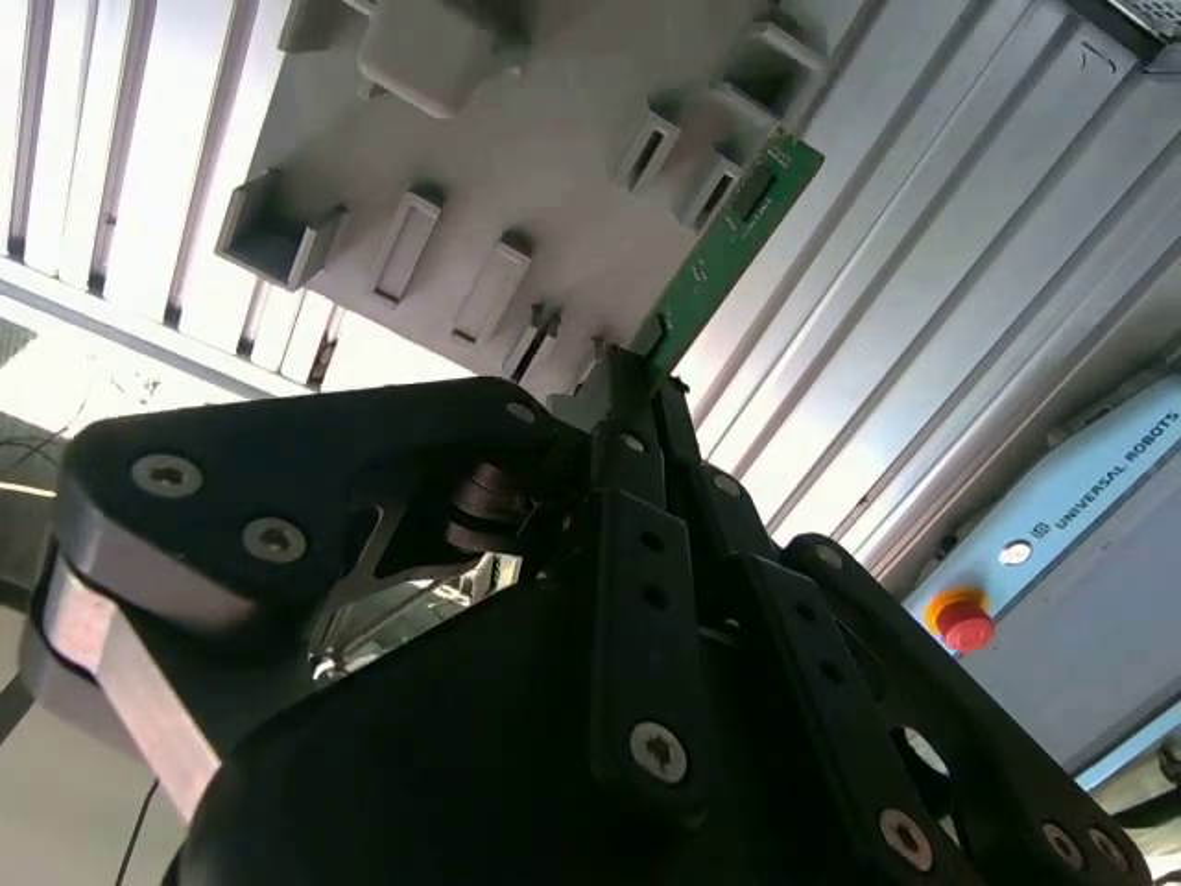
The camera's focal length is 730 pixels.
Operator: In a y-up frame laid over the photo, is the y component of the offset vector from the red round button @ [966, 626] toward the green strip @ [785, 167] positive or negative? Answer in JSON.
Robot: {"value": "positive"}
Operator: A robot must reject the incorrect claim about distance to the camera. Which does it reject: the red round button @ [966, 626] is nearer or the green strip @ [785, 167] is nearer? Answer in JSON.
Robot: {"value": "the red round button is nearer"}
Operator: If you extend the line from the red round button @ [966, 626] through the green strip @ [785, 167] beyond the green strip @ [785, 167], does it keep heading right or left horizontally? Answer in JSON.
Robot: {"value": "left"}
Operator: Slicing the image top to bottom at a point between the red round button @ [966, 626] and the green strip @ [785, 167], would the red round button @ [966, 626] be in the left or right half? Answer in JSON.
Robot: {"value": "right"}
